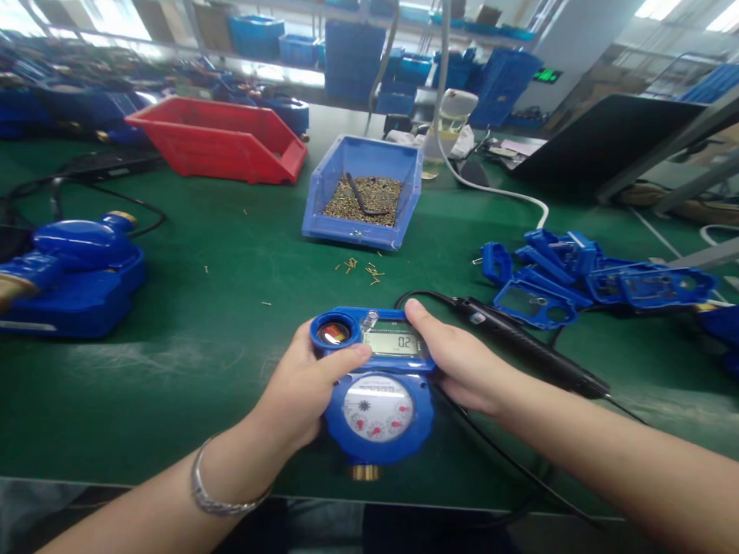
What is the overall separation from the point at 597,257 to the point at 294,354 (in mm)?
540

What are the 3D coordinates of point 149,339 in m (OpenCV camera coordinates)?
(-0.260, 0.097, 0.276)

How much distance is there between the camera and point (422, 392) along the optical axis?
0.200 metres

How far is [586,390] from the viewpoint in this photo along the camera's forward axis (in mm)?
292

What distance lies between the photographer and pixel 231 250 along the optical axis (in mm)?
386

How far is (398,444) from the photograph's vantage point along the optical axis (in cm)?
17.7

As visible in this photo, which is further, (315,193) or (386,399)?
(315,193)

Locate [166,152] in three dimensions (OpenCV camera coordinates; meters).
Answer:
(-0.378, -0.309, 0.440)

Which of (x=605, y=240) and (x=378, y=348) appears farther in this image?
(x=605, y=240)

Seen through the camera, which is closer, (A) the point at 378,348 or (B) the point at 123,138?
(A) the point at 378,348

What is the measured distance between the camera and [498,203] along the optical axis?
1.985ft

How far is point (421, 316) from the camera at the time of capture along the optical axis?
0.209m

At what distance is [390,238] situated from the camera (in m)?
0.387

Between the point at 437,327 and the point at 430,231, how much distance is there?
34.8 centimetres

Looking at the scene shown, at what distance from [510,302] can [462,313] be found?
0.099 m

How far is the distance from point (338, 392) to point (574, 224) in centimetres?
74.9

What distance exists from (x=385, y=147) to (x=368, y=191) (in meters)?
0.105

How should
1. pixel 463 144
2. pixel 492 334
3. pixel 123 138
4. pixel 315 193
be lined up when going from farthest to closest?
pixel 463 144 > pixel 123 138 > pixel 315 193 > pixel 492 334

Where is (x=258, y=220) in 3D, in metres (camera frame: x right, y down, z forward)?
(-0.202, -0.138, 0.437)

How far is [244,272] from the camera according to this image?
361 mm

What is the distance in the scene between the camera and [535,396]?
0.523ft

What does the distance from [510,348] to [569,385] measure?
74 millimetres

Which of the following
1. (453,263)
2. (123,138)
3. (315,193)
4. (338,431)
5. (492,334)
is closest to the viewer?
(338,431)
